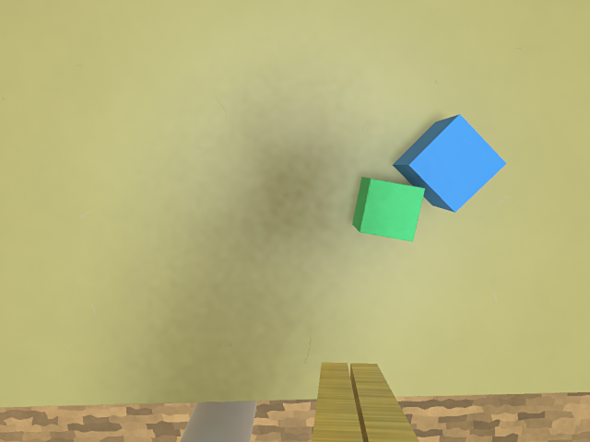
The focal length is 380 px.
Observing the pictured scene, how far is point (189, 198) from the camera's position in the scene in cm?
36.3

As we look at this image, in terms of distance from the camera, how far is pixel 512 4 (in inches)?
13.22

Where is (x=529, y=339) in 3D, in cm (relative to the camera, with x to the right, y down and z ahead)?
(23.3, 11.8, 38.0)

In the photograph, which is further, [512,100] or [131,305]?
[131,305]

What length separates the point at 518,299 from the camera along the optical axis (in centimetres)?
37.5

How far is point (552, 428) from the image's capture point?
1.335 metres

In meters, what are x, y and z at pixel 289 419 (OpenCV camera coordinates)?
(-0.018, 0.695, 1.340)

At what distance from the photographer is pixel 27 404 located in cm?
39.6

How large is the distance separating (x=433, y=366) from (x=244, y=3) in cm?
38.9

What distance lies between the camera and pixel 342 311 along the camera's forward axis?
0.378 metres

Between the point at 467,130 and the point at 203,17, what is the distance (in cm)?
24.6

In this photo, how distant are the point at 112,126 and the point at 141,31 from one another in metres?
0.089

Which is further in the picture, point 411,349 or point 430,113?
point 411,349

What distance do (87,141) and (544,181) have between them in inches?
16.85

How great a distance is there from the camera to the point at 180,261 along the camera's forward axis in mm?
372

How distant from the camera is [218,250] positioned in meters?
0.370

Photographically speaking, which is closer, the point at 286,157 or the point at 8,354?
the point at 286,157

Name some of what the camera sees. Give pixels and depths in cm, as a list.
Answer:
- block (387, 209): 31.7 cm
